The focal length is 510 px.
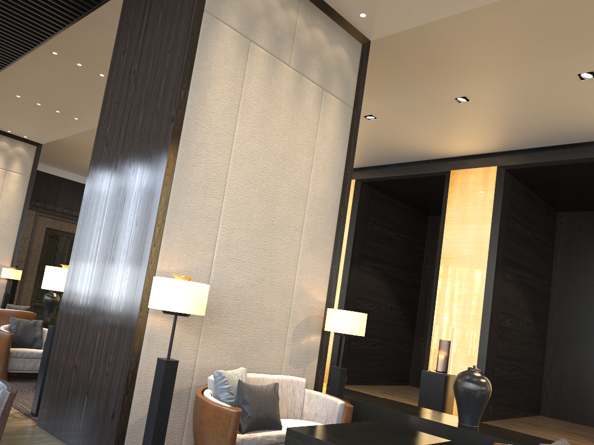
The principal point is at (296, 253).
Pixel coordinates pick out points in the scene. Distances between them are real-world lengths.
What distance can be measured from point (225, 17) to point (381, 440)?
3.33 metres

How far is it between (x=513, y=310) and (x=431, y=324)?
4.86ft

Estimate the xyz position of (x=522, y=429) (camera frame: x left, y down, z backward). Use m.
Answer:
(-3.53, 2.75, -8.02)

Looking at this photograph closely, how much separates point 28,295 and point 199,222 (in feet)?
40.7

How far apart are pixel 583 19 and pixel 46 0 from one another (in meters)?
5.28

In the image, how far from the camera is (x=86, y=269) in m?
4.19

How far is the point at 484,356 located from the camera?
8179 millimetres

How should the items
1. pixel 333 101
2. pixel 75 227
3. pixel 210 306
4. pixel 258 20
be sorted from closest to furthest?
pixel 210 306 → pixel 258 20 → pixel 333 101 → pixel 75 227

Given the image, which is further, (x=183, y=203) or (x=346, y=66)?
(x=346, y=66)

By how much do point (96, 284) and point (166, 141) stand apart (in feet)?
4.17

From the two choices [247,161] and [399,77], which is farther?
[399,77]

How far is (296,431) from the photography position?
10.1 feet

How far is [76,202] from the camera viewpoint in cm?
1516

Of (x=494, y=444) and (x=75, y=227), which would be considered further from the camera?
(x=75, y=227)

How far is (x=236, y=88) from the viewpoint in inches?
164

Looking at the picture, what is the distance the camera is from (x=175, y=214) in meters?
3.75

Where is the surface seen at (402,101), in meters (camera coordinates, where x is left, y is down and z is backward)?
(-1.48, -2.13, -7.22)

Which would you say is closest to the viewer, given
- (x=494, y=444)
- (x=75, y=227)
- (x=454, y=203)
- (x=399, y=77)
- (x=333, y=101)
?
(x=494, y=444)

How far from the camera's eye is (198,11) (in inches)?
151

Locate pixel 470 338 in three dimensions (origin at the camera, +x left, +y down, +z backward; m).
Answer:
(-2.82, 1.39, -8.34)

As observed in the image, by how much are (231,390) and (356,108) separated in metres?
3.16

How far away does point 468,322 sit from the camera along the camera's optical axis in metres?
8.41

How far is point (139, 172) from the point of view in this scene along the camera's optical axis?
3.90 meters
